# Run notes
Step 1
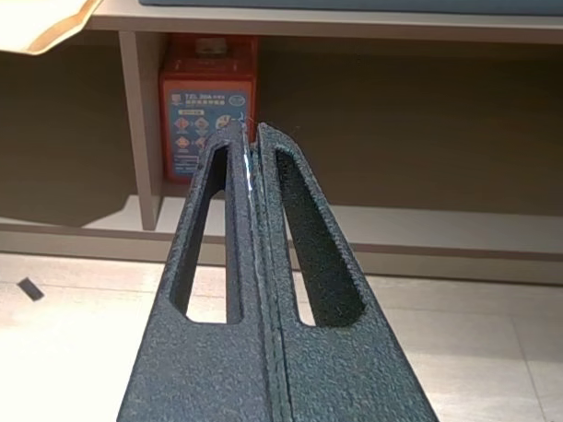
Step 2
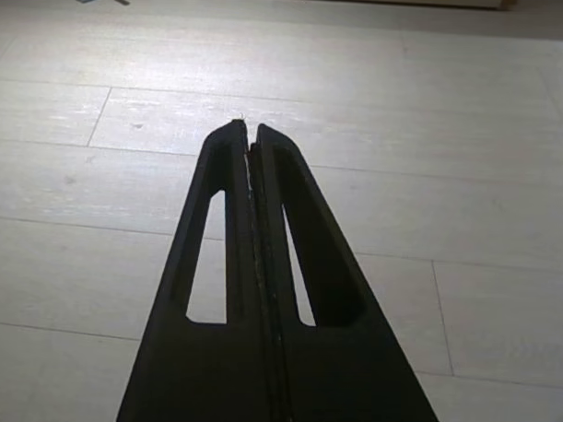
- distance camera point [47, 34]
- Roughly 136.4 centimetres
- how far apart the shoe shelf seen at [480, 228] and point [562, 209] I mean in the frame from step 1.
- Roughly 13.9 centimetres
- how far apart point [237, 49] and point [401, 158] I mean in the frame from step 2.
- Roughly 47.8 centimetres
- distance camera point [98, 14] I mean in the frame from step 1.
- Roughly 61.7 centimetres
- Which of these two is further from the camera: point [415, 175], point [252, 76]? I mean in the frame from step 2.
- Point [252, 76]
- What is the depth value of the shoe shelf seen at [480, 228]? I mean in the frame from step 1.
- Roughly 93.1 centimetres
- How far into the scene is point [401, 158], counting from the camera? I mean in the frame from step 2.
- Roughly 115.9 centimetres
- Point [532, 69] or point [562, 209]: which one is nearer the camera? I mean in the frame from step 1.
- Point [562, 209]
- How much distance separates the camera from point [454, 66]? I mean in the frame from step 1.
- Roughly 120.7 centimetres
